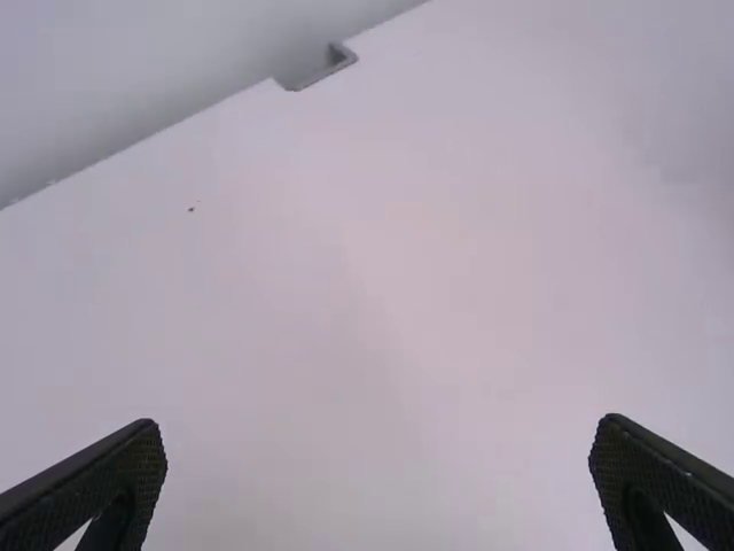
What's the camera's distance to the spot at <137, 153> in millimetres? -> The distance from the camera to the spot at <137, 153> comes out to 320 mm.
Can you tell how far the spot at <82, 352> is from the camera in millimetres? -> The distance from the camera to the spot at <82, 352> is 234 mm.
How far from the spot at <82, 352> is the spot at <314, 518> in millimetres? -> The spot at <82, 352> lies at a distance from the spot at <314, 518> of about 152 mm.
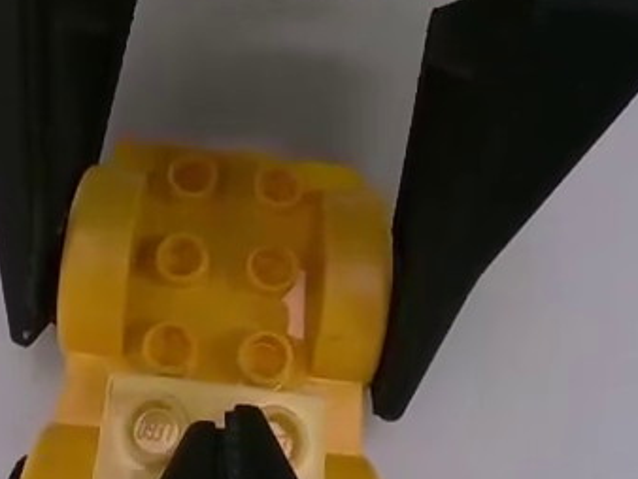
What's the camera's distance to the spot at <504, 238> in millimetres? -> The distance from the camera to the spot at <504, 238> comes out to 110 mm.
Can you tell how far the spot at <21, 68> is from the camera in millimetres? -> The distance from the camera to the spot at <21, 68> is 96 mm.
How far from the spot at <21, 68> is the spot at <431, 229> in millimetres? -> The spot at <21, 68> lies at a distance from the spot at <431, 229> of about 63 mm.
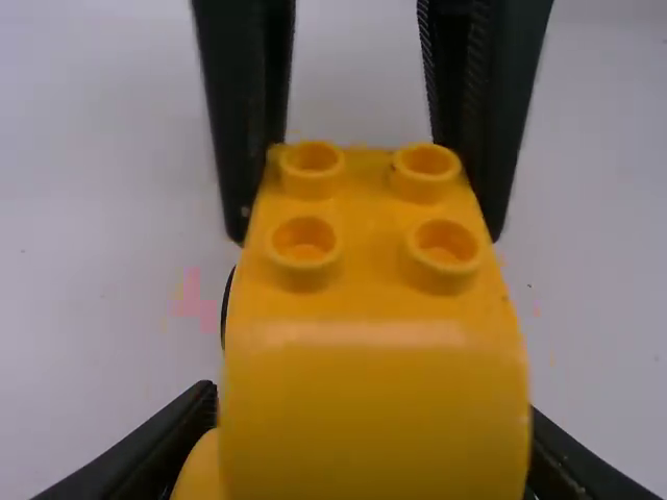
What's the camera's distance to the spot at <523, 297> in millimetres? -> The distance from the camera to the spot at <523, 297> comes out to 125 mm.
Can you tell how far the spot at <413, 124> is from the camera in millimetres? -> The distance from the camera to the spot at <413, 124> is 184 mm.
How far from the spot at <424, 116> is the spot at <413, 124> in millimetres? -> The spot at <424, 116> lies at a distance from the spot at <413, 124> of about 9 mm.
